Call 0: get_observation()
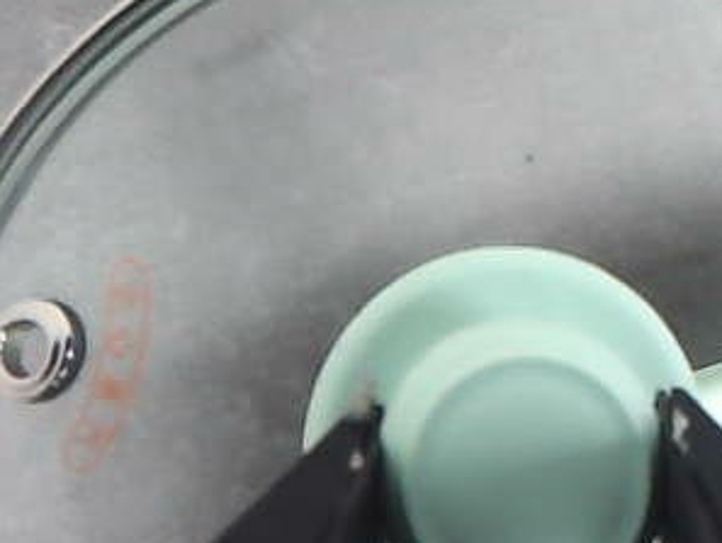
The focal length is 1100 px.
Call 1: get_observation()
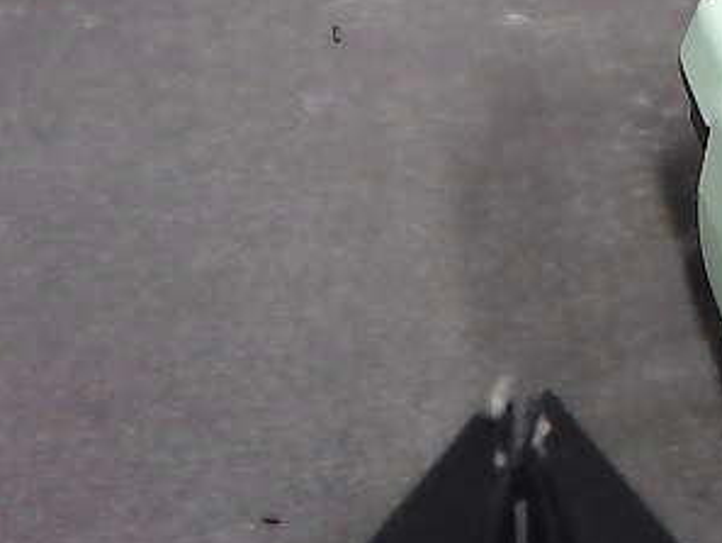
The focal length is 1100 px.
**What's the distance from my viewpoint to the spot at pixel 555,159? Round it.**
~0.37 m.

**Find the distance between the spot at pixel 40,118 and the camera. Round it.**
~0.41 m.

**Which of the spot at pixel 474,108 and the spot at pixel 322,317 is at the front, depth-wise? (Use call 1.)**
The spot at pixel 322,317.

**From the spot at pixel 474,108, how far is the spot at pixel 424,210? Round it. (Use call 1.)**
~0.07 m.

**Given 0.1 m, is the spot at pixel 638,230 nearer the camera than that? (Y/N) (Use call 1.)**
N.

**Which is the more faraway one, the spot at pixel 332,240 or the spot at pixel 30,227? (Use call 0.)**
The spot at pixel 332,240.

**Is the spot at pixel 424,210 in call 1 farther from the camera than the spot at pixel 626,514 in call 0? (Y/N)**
Y.

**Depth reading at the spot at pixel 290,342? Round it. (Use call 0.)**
~0.37 m.

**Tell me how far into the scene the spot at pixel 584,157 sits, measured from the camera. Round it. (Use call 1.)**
~0.37 m.

